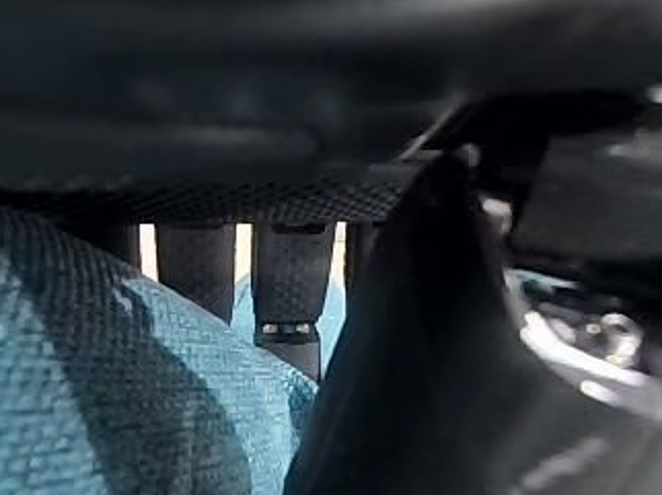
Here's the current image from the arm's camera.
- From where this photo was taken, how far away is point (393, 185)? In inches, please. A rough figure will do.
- 4 inches
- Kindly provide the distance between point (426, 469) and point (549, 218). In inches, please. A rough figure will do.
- 1 inch
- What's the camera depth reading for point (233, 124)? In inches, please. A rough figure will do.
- 2 inches
